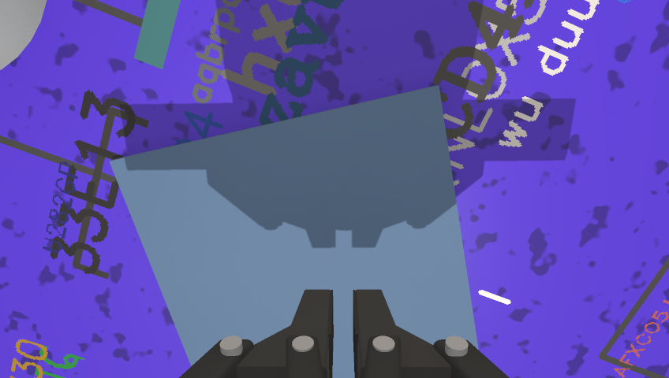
I'm wondering how far the tile at (x=306, y=224) is from the point at (x=217, y=31).
A) 11.7 centimeters B) 6.5 centimeters
=> B) 6.5 centimeters
Could you estimate how far the tile at (x=306, y=224) is from the camera?
A) 14.0 centimeters B) 21.9 centimeters
=> A) 14.0 centimeters
Which one's nearer, the point at (x=412, y=302) or the point at (x=439, y=103)?
A) the point at (x=439, y=103) B) the point at (x=412, y=302)
=> A) the point at (x=439, y=103)
How far into the scene is the point at (x=661, y=131), counting from the camera?
A) 41.7 centimeters B) 19.3 centimeters C) 13.2 centimeters D) 28.4 centimeters
=> C) 13.2 centimeters
How long would a straight line from the point at (x=275, y=101) to the point at (x=661, y=131) be?
A) 40.8 centimeters B) 6.5 centimeters C) 22.1 centimeters D) 12.0 centimeters
=> D) 12.0 centimeters
How far is the point at (x=439, y=103) from the point at (x=412, y=302)?
A) 10.9 centimeters B) 4.3 centimeters C) 6.9 centimeters
=> C) 6.9 centimeters
